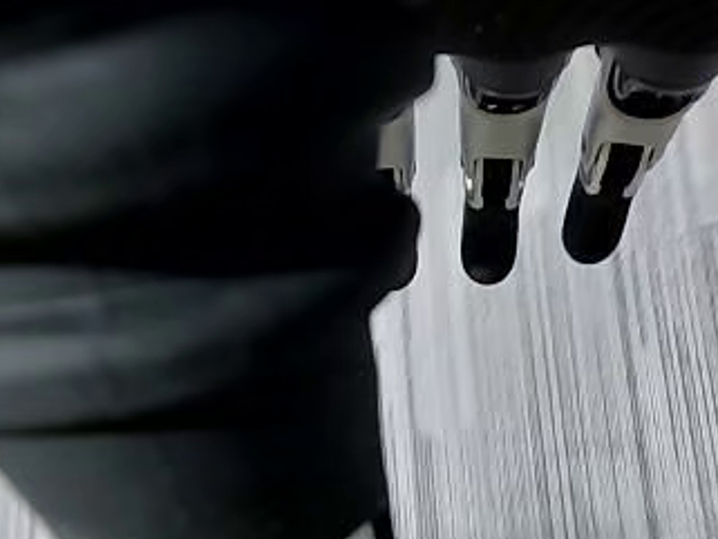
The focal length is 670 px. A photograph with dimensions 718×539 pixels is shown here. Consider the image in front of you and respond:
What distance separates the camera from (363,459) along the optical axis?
0.212ft

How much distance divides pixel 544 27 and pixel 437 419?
0.707 m

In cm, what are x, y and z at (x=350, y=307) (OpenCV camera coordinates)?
(-0.1, 0.3, 6.0)

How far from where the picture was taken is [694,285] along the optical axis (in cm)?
55.2

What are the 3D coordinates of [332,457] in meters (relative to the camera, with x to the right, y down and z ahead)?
(-0.003, 0.017, 0.061)

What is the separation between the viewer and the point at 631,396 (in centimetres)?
57.2

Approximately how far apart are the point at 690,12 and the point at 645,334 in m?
0.553

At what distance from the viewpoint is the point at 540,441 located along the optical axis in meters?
0.636

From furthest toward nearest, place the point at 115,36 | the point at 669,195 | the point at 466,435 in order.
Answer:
1. the point at 466,435
2. the point at 669,195
3. the point at 115,36

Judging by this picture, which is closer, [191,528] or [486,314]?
[191,528]

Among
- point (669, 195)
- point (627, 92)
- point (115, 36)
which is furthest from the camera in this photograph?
point (669, 195)

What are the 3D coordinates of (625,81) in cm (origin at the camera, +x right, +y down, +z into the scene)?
(4.5, -3.2, 11.6)

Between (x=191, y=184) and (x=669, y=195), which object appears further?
(x=669, y=195)

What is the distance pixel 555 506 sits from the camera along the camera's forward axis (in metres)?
0.604

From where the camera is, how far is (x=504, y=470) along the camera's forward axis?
662mm

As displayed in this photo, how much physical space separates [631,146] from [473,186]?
4.1cm

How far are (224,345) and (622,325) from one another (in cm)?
60.0

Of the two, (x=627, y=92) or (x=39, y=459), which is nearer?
(x=39, y=459)

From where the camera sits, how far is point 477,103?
143 mm

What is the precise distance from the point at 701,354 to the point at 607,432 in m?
0.111

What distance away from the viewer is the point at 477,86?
0.443 ft

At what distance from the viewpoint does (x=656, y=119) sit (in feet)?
0.416

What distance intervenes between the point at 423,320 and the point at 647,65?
0.706 metres
